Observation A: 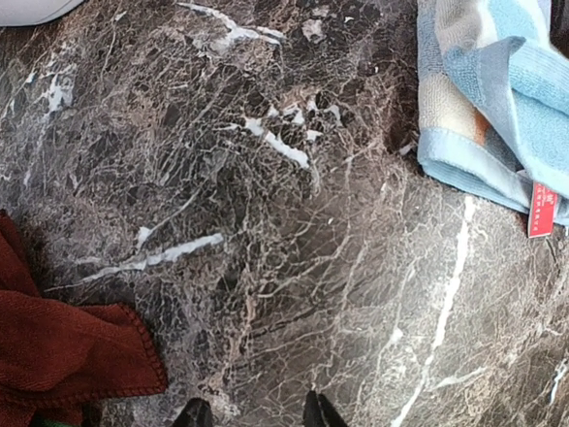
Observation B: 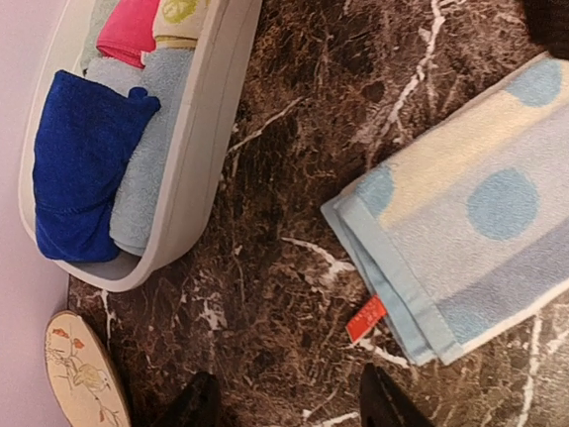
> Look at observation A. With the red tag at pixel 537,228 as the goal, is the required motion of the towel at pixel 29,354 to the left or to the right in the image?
right
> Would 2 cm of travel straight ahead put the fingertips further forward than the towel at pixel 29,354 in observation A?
nope
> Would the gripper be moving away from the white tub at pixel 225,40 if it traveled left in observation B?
nope
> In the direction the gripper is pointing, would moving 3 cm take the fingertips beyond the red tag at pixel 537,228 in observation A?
nope
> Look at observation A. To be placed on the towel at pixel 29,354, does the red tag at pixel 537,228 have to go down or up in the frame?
down
